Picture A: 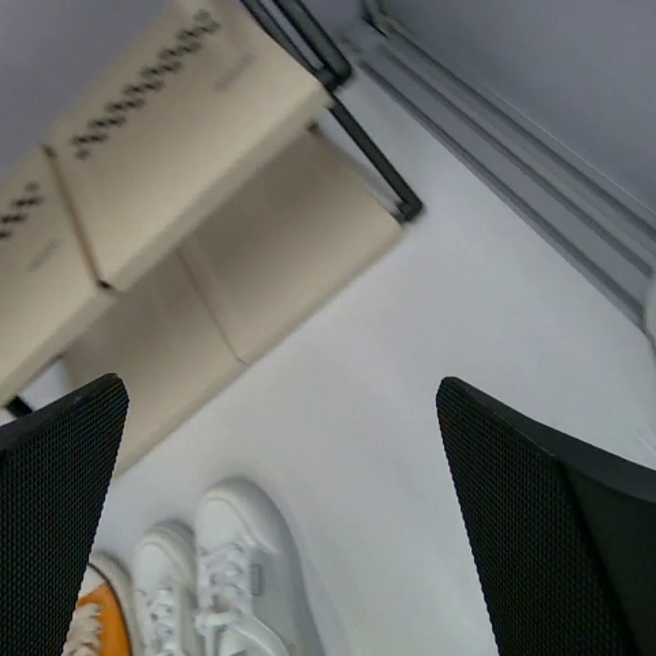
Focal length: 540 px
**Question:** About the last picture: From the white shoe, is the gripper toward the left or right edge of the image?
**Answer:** right

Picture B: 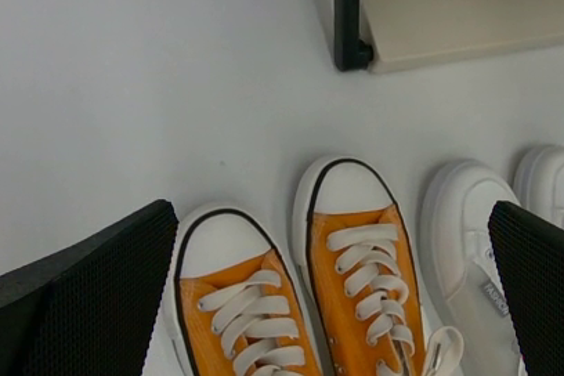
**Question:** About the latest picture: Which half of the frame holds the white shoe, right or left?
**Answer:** right

